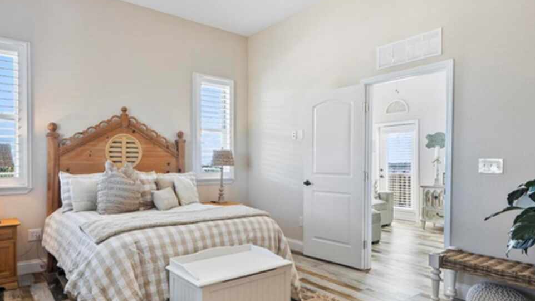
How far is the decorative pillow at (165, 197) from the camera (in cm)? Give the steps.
Endpoints: (152, 202), (176, 196)
True span ≈ 27.9 cm
Span in the image = √((176 - 152)² + (202 - 196)²) = 25 px
Focal length ≈ 320 px
Depth = focal length · true span / span in the image = 320 · 27.9 / 25 = 357.1 cm
